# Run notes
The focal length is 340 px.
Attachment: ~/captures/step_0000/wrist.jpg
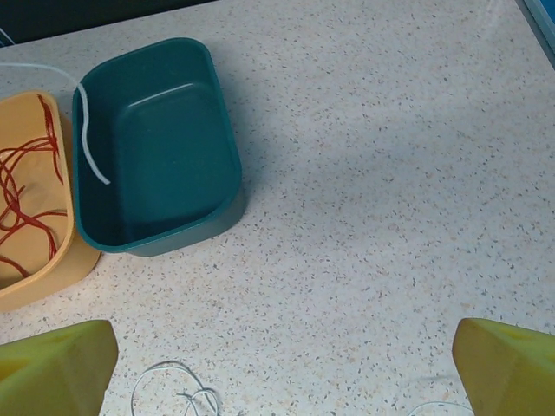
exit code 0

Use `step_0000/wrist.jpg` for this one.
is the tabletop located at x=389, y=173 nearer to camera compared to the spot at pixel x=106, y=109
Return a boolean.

True

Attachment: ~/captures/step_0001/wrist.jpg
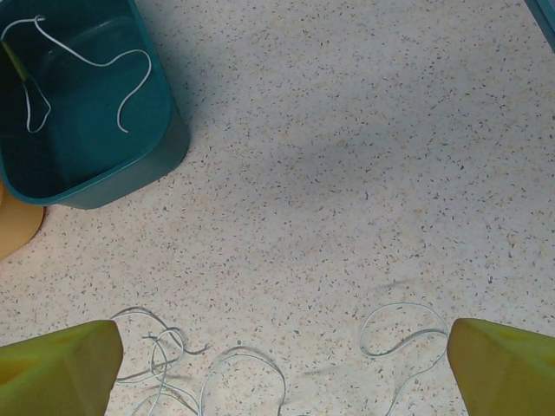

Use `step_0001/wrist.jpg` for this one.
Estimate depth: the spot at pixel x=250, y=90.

350 mm

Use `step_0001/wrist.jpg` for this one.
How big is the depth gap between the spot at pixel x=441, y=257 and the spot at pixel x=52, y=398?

212 mm

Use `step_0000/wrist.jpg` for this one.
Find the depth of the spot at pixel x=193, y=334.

321 mm

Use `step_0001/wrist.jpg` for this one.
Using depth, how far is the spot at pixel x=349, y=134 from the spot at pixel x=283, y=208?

93 mm

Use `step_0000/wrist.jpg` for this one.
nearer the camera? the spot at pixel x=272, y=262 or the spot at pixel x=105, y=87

The spot at pixel x=272, y=262

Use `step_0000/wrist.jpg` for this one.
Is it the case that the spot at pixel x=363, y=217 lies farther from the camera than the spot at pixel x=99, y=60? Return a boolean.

False

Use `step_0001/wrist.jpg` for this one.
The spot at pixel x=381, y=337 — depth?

271 mm

